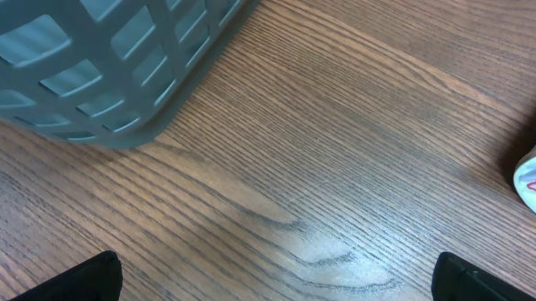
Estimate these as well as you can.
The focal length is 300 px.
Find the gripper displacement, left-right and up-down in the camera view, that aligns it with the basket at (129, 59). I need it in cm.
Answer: Go 6.1 cm to the left and 5.7 cm up.
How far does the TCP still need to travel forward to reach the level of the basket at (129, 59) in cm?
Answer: 6.3 cm in the pointing direction.
